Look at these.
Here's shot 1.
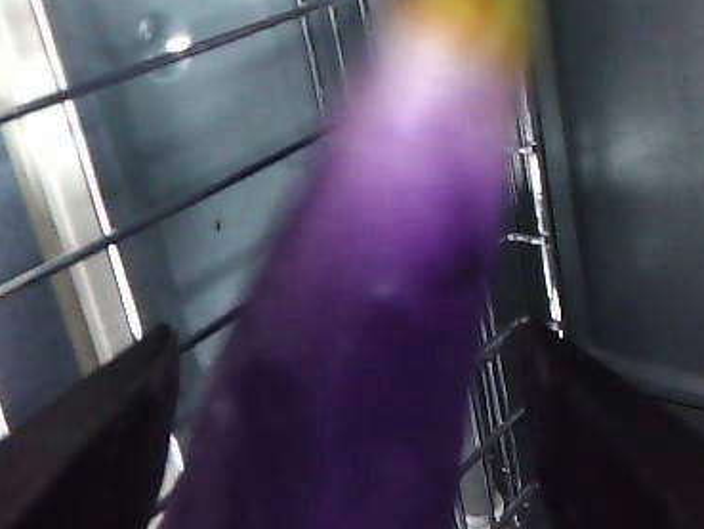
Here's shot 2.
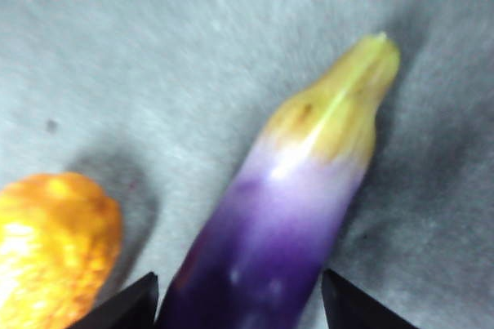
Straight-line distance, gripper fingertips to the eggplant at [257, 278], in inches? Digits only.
1.2
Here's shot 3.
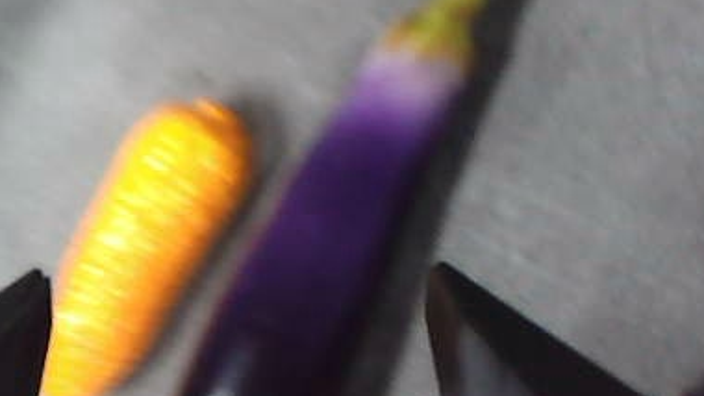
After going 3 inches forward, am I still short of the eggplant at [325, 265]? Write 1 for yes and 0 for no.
1
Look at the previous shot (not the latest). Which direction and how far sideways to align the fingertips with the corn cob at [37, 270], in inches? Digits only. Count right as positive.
-2.6
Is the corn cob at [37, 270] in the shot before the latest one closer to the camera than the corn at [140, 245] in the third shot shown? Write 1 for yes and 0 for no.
1
